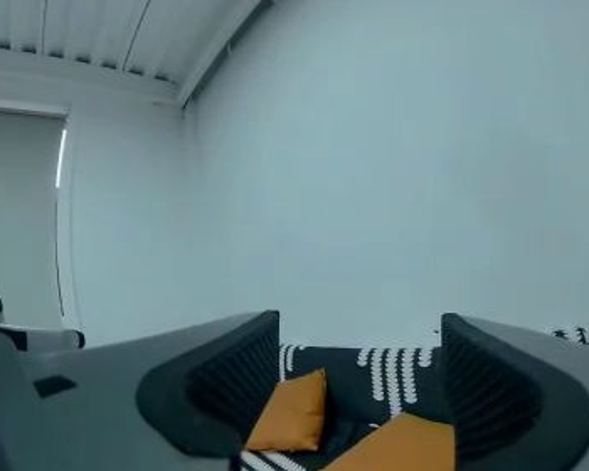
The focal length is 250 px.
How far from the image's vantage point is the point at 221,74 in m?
1.772

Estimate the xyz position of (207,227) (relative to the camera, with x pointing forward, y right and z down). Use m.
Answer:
(1.917, -0.641, -0.047)

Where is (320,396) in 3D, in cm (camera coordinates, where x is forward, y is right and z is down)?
(95.1, 7.7, 63.8)

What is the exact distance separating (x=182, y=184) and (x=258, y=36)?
4.197 feet

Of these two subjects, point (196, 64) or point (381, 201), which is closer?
point (381, 201)

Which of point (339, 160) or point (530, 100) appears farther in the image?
point (339, 160)

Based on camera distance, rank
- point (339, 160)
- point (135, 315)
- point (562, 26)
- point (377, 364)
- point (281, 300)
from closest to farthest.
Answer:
point (562, 26) < point (377, 364) < point (339, 160) < point (281, 300) < point (135, 315)

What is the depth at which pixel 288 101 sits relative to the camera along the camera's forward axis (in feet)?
3.905

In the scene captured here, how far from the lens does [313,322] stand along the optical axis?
1.159 metres

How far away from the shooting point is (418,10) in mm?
640

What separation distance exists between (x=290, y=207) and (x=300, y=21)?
1.022m

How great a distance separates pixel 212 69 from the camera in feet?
6.156

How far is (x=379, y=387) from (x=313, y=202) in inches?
30.29

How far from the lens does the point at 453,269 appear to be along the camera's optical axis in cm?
68.1

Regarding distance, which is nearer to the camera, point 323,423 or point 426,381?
point 426,381

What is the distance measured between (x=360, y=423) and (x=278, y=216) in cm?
96.6

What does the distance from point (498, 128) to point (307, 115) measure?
0.819 metres

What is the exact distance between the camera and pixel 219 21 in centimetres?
147.7

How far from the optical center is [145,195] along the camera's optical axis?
6.166 ft

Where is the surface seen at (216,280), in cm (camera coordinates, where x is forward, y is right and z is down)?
(187.8, -56.3, 32.2)

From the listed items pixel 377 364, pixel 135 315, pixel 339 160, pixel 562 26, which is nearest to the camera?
pixel 562 26

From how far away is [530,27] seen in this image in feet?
1.240

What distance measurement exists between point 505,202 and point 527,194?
0.217ft
